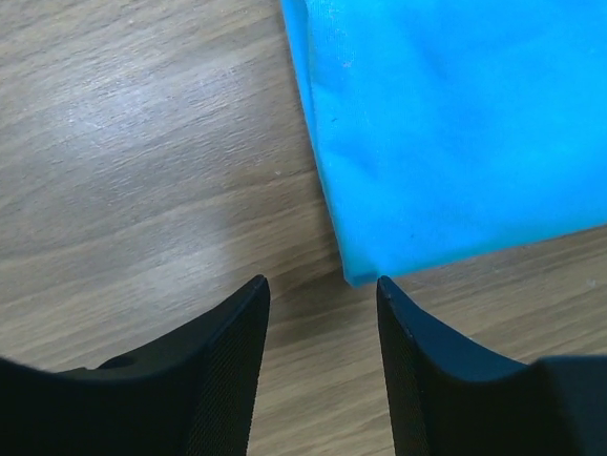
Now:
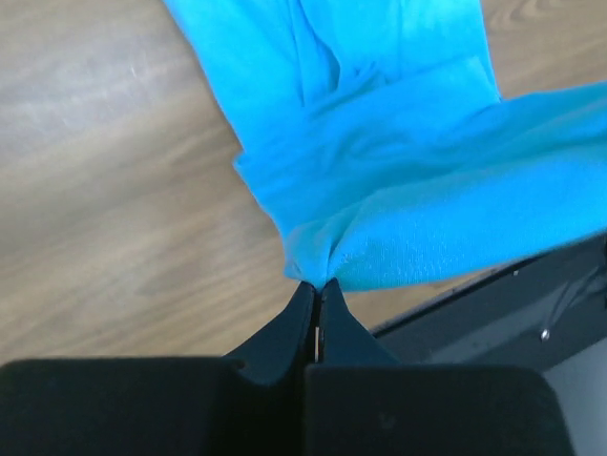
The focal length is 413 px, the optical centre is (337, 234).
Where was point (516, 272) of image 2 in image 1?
out of view
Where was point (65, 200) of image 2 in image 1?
hidden
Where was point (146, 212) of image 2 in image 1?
hidden
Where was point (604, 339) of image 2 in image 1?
out of view
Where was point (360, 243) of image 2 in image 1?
moved
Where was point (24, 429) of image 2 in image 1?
on the gripper
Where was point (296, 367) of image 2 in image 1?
on the gripper
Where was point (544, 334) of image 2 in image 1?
out of view
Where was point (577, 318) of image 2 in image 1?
out of view
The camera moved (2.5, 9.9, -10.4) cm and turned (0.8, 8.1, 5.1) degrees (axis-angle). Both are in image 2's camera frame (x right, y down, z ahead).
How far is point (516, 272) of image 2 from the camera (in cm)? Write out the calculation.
Same point in image 1: out of view, so can't triangulate
Depth ≈ 36.1 cm
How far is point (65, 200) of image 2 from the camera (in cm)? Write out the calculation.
Same point in image 1: hidden, so can't triangulate
Depth ≈ 25.1 cm
